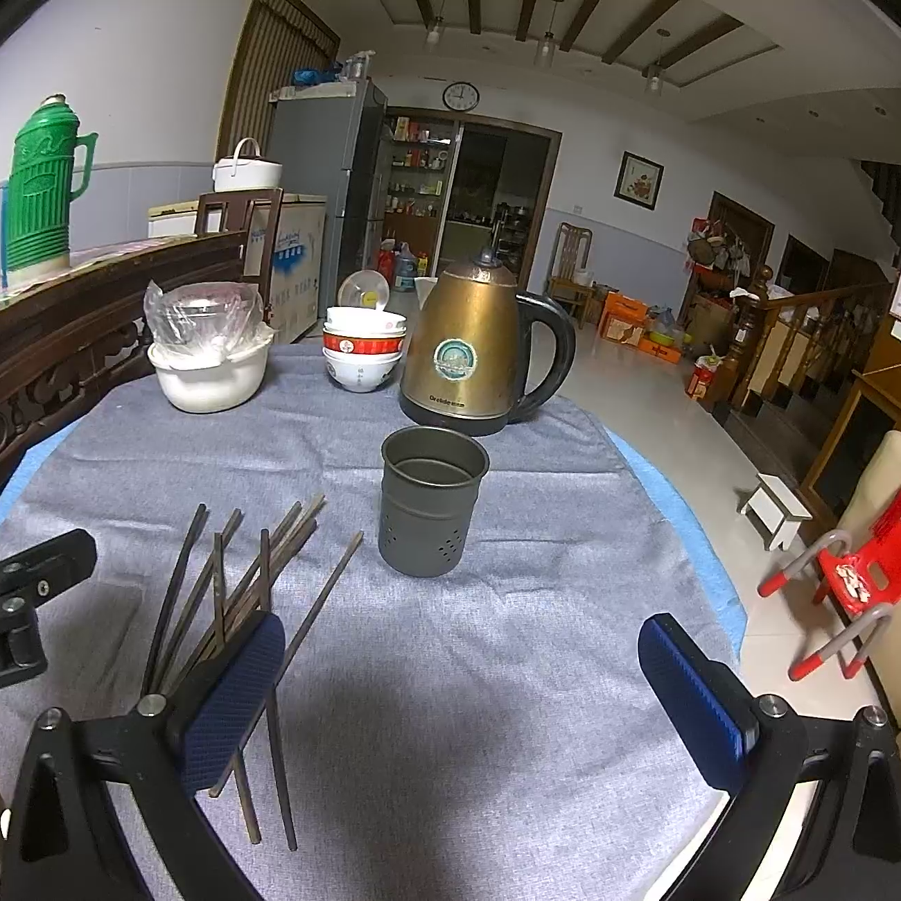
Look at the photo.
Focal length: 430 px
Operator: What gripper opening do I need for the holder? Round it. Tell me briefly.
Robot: 7 centimetres, roughly.
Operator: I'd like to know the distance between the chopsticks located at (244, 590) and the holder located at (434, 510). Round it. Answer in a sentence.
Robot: I'd say 16 centimetres.
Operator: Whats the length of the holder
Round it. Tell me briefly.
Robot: Around 12 centimetres long.
